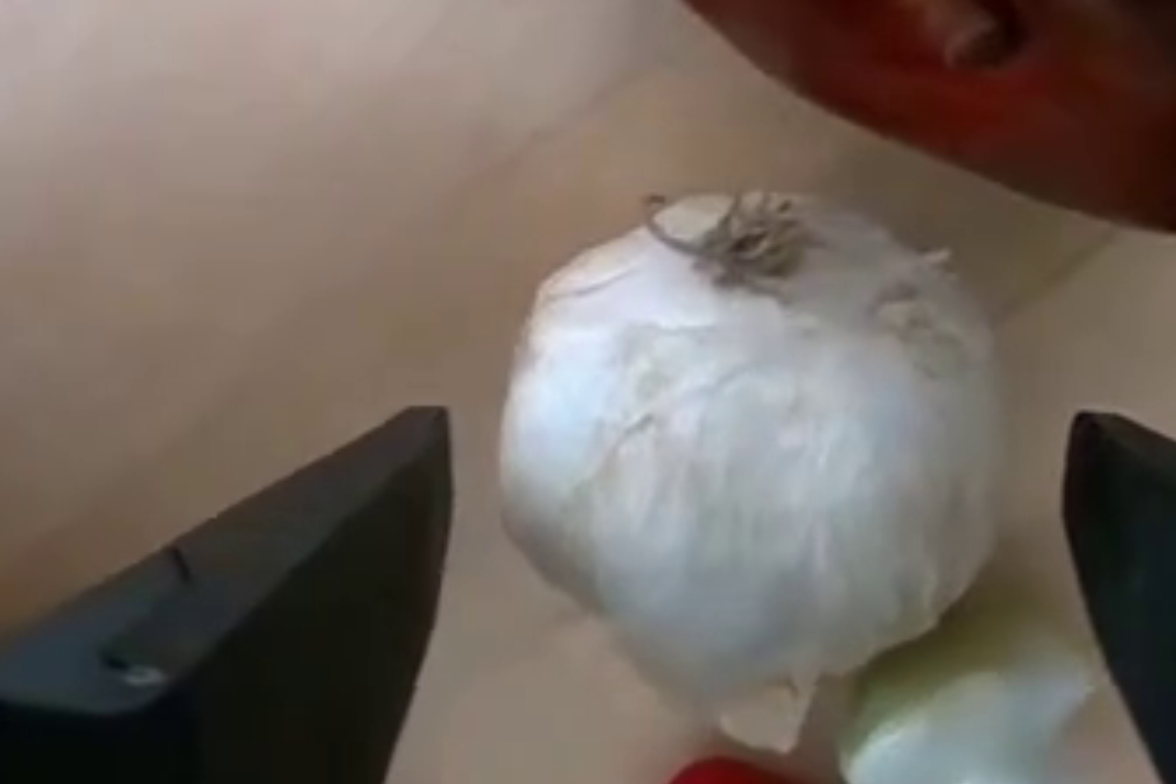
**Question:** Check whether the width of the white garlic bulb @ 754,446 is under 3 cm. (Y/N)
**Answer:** N

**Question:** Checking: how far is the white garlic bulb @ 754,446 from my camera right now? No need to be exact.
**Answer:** 3 in from the camera.

